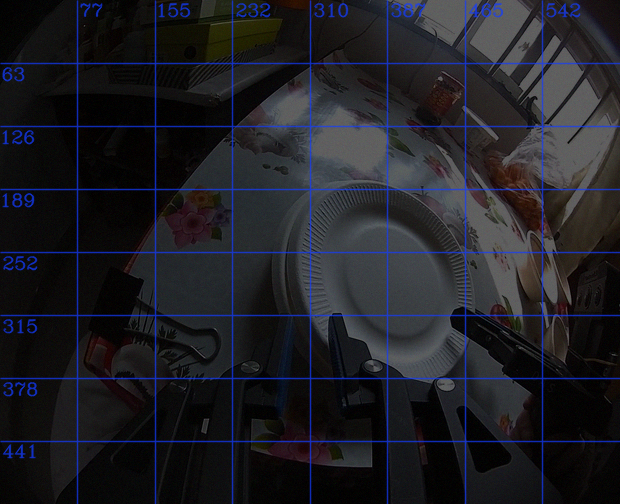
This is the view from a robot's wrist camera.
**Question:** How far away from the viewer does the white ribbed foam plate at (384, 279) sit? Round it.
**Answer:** 17 cm.

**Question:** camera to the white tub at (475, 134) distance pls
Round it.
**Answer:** 40 cm.

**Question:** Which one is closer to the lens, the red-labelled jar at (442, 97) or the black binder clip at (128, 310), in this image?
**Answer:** The black binder clip.

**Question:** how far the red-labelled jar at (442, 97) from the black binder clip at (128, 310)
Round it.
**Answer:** 60 cm.

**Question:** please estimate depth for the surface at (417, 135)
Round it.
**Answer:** 36 cm.

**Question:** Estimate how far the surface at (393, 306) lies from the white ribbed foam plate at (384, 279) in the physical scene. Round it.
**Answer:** 2 cm.

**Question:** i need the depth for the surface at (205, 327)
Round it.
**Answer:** 14 cm.

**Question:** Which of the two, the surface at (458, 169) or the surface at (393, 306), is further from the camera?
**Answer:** The surface at (458, 169).

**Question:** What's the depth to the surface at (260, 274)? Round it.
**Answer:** 16 cm.

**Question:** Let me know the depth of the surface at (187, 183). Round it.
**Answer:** 17 cm.

